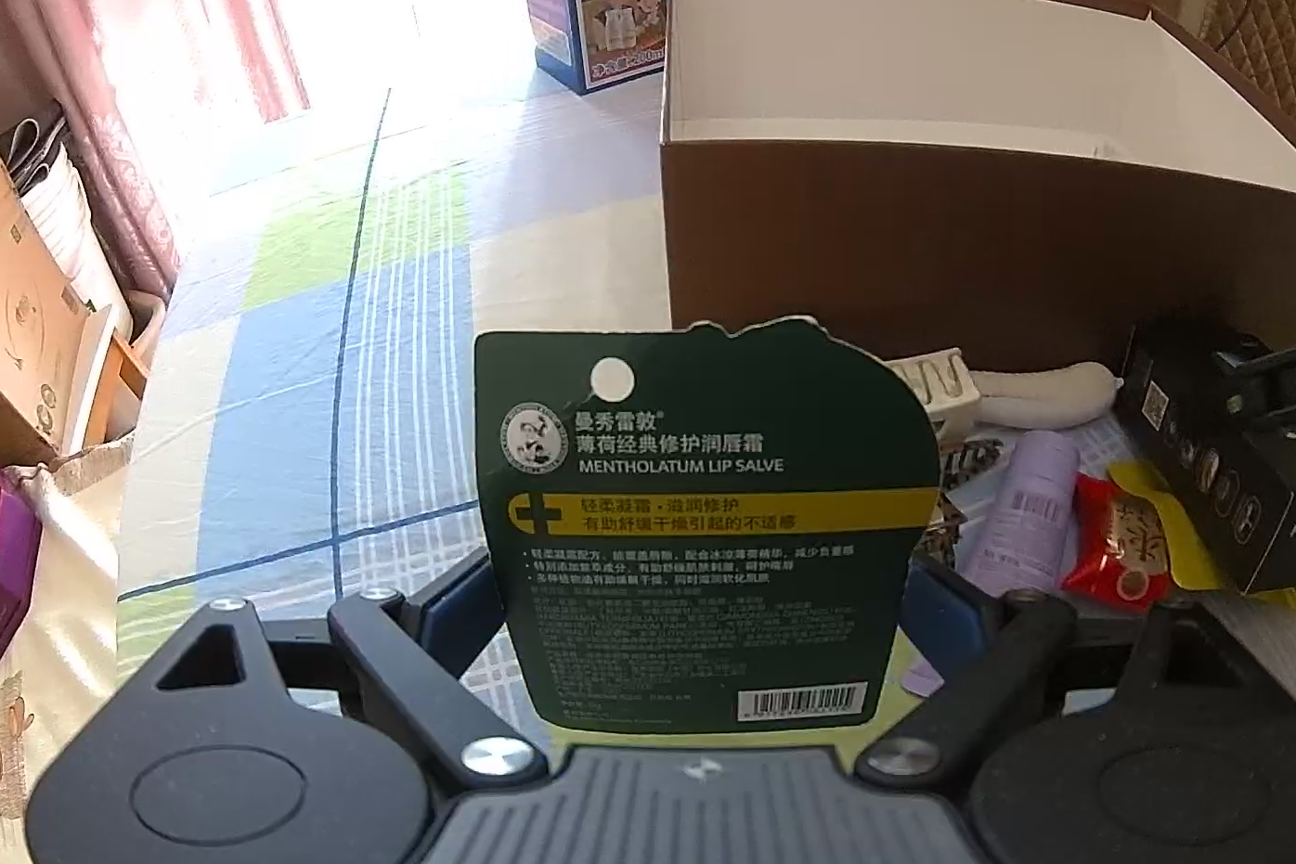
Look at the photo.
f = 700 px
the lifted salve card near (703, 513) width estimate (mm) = 80
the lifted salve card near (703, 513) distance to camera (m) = 0.117
